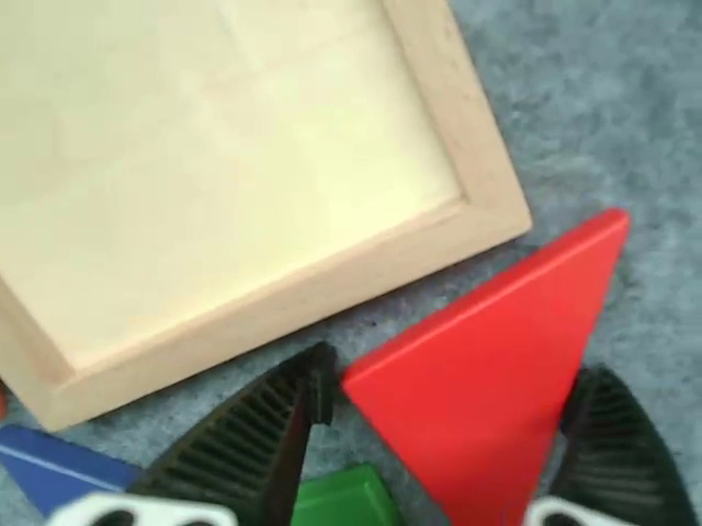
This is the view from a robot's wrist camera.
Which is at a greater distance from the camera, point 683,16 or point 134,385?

Point 134,385

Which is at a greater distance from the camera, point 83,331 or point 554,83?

Point 83,331

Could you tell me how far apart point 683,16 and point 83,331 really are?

139mm

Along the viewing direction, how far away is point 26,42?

95mm

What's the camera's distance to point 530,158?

97mm

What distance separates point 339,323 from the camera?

114mm

